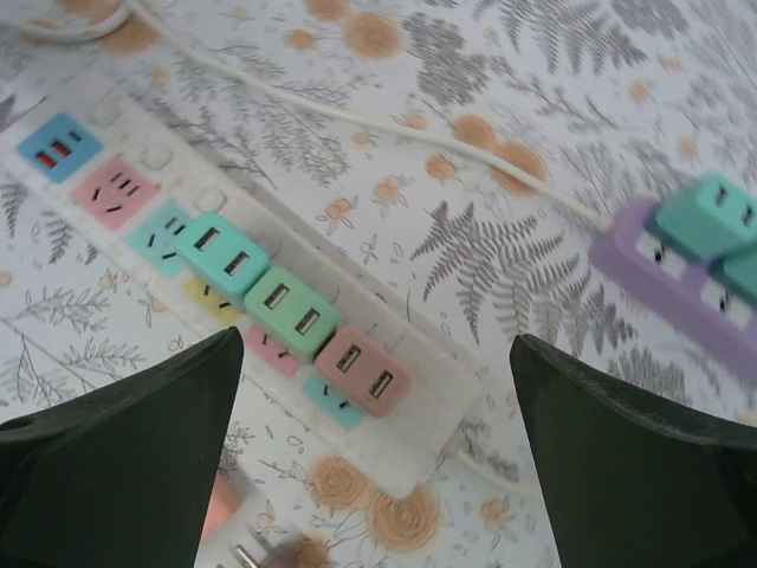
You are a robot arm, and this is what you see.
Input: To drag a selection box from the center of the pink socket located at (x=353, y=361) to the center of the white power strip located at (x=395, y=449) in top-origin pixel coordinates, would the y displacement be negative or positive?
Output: positive
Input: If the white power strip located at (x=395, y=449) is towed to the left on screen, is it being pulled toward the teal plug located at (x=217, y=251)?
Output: yes
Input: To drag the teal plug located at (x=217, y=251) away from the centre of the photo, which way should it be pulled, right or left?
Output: left
